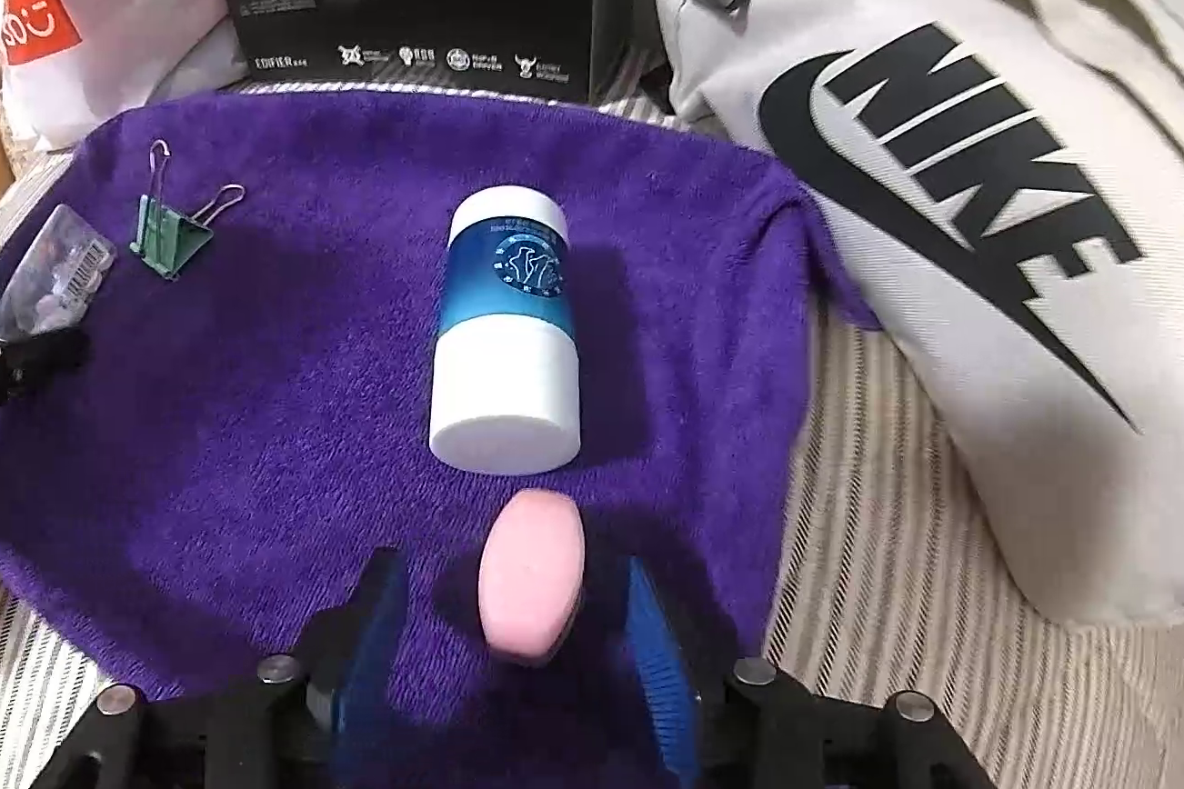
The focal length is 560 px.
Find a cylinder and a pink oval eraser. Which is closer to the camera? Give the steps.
Cylinder: at (506, 334), depth ≈ 12.7 cm
Pink oval eraser: at (533, 589), depth ≈ 10.1 cm
Comparison: 10.1 < 12.7
Answer: pink oval eraser
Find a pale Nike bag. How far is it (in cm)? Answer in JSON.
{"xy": [960, 184], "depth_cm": 9.8}
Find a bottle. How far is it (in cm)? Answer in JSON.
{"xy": [55, 271], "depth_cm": 17.1}
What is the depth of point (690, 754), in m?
0.07
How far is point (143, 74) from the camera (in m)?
0.23
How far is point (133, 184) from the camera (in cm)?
21.5
